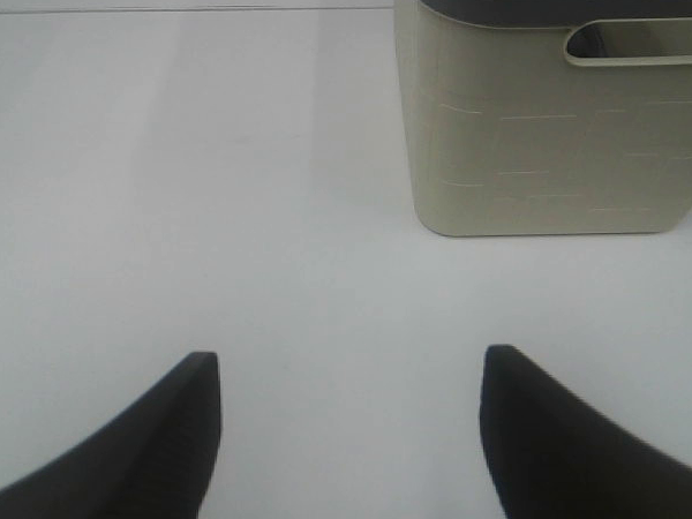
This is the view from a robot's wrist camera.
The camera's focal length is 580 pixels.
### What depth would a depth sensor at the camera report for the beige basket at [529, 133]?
37.5 cm

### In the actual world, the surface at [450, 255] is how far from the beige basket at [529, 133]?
12.0 cm

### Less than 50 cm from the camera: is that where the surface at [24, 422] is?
Yes

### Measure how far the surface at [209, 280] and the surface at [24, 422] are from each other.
14.9 cm

